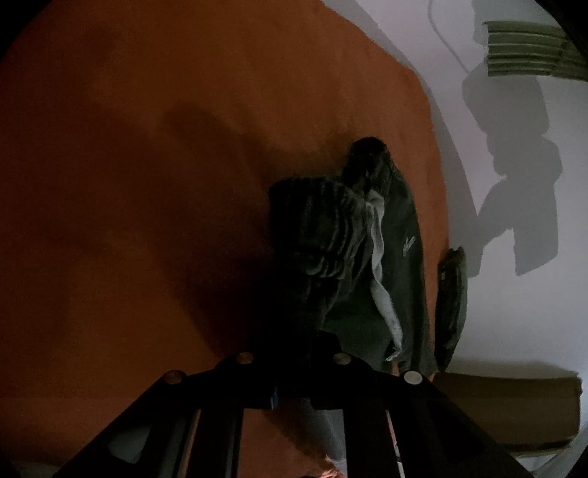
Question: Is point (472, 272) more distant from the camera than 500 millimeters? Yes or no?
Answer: Yes

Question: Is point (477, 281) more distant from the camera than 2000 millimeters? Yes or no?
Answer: No

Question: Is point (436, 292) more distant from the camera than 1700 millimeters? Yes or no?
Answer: No

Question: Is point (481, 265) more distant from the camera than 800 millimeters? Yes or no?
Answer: Yes

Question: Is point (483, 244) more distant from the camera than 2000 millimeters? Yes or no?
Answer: No

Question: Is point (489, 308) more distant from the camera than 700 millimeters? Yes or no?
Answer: Yes

